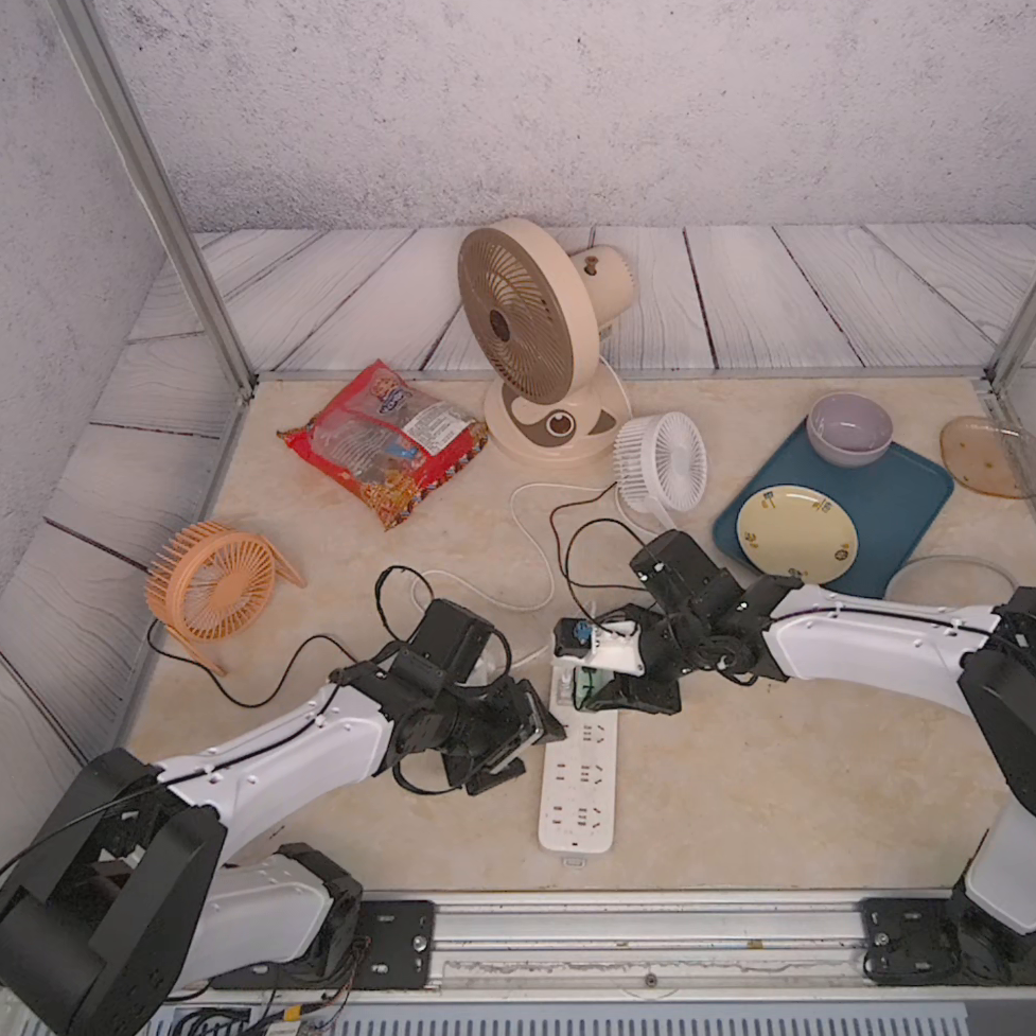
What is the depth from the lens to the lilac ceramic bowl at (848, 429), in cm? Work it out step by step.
Actual size ≈ 12.1 cm
Edges: (804, 429), (893, 429)
Size in the image = 893 - 804 = 89 px
Focal length ≈ 800 px
Depth = focal length × actual size / size in the image = 800 × 12.1 / 89 = 108.8 cm
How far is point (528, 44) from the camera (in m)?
0.902
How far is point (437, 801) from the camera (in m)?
0.838
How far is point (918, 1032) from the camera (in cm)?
70.7
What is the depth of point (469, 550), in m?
1.036
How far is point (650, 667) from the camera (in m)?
0.769
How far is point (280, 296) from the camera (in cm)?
116.3
